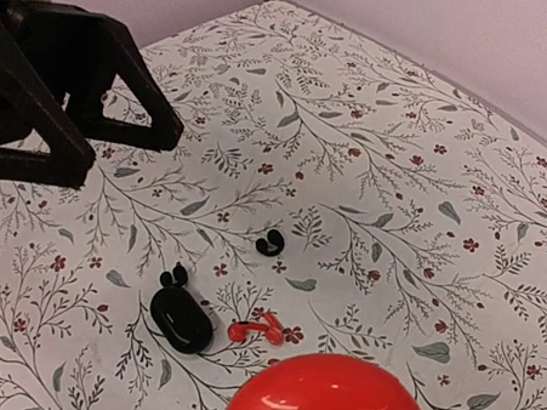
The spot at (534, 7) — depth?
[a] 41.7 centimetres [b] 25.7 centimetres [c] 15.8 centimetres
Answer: a
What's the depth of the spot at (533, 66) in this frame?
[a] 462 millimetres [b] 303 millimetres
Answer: a
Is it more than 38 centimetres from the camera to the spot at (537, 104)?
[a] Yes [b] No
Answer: a
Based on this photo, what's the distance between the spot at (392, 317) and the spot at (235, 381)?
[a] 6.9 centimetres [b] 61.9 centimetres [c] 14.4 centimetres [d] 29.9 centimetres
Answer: c
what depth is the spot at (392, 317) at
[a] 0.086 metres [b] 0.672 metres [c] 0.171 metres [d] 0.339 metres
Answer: d
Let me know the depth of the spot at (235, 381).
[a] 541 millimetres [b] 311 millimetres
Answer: b
